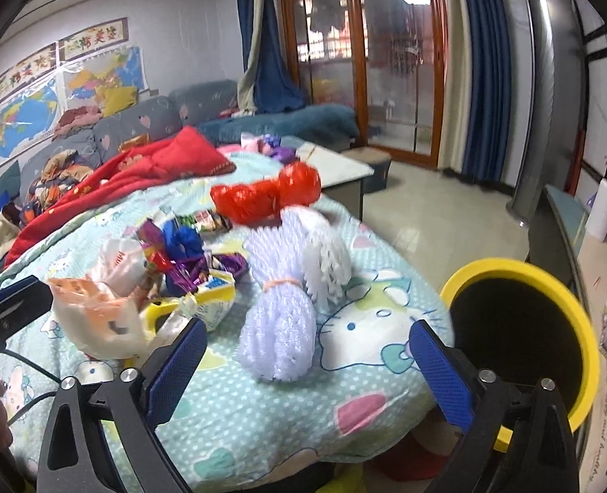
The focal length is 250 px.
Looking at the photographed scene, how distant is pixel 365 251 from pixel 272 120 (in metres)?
1.702

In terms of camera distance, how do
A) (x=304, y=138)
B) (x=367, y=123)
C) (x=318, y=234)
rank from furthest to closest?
1. (x=367, y=123)
2. (x=304, y=138)
3. (x=318, y=234)

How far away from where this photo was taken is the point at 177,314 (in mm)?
172

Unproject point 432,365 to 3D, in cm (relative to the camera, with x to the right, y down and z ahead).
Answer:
(5.2, 4.8, 8.4)

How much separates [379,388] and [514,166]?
2.056 meters

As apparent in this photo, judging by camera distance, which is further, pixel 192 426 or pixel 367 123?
pixel 367 123

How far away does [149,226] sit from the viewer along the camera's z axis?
19.8 cm

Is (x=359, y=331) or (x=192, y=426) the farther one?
(x=359, y=331)

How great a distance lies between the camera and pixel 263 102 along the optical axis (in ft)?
7.023

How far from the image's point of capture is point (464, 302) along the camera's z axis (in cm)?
28.1

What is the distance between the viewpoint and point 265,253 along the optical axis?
8.31 inches

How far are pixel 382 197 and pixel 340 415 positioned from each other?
1530 mm

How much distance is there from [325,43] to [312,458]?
2867mm

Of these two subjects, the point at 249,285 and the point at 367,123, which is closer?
the point at 249,285

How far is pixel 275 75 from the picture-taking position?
2.119 meters

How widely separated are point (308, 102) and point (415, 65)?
1.247 metres

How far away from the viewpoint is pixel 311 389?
0.136 meters

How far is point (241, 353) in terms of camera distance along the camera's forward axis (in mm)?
137

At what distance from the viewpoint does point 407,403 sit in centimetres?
13.9

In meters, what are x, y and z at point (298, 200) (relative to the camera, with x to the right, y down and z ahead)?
(-0.005, -0.051, 0.275)

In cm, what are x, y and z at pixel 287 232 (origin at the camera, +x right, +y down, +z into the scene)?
(-1.4, -1.2, 22.2)

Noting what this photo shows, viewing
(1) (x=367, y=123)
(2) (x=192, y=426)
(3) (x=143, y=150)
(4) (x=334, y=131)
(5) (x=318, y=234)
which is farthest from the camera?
(1) (x=367, y=123)

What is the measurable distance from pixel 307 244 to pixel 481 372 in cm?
15.0
